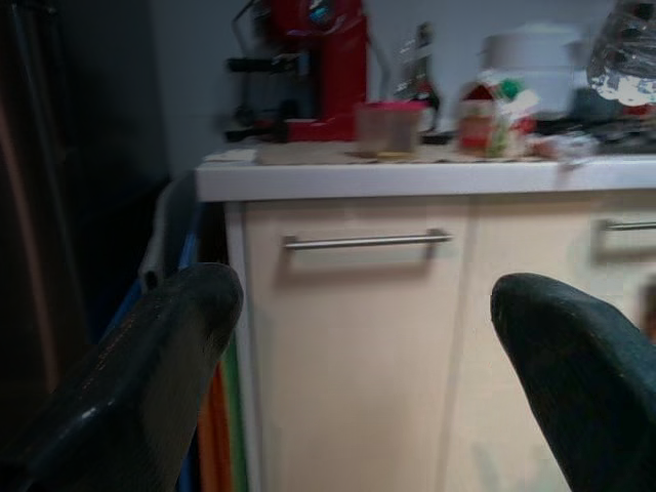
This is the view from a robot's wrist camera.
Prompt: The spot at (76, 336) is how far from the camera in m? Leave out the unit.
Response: 0.449

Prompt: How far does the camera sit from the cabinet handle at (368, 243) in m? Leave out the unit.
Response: 0.496

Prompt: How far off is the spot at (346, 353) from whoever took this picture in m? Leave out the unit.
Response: 0.562

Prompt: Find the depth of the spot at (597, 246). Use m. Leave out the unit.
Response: 0.570

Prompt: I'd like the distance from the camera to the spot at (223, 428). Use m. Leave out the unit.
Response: 0.544

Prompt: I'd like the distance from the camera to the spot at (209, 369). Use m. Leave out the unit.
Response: 0.088

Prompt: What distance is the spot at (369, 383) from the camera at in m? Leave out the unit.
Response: 0.584

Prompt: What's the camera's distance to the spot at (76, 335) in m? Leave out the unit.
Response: 0.448

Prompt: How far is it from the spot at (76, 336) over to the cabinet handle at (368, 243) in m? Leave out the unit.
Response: 0.339

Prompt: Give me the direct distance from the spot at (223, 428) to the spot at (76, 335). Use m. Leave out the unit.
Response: 0.219

